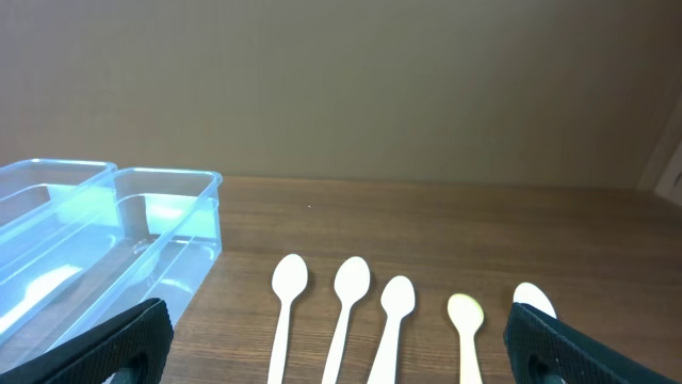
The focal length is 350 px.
[request] At what distance from the camera does the container at pixel 69,273 appear, in centimetres?
[reply] Around 37.3 cm
[request] Side offset from my fingertips to the container at pixel 69,273, in centimetres?
[reply] Left by 29.4 cm
